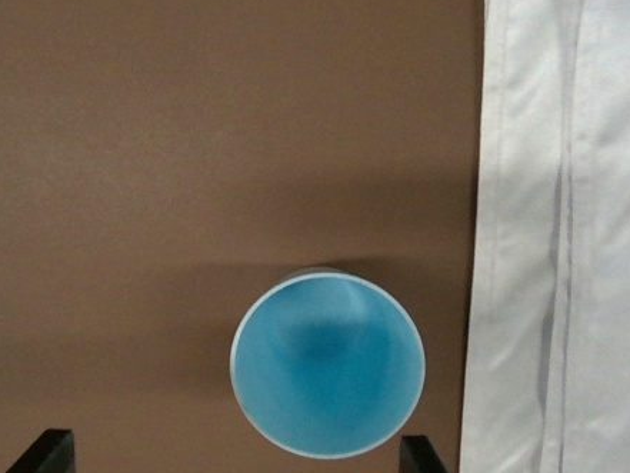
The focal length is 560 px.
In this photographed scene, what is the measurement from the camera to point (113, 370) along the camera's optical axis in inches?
11.68

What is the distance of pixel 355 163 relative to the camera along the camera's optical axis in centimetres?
29.2

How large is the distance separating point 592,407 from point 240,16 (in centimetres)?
27.9

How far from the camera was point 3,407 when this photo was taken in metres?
0.295

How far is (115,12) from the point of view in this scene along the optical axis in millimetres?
279

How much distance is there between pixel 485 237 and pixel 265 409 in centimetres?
14.6

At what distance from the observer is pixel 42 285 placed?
0.952ft

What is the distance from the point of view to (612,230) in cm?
29.9

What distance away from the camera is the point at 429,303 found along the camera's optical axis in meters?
0.302

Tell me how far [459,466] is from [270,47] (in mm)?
249

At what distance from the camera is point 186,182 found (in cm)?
28.9

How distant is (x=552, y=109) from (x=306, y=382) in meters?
0.189

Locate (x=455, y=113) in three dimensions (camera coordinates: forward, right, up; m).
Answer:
(0.292, 0.071, 0.063)

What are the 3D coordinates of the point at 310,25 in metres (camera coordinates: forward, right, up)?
(0.284, -0.003, 0.108)
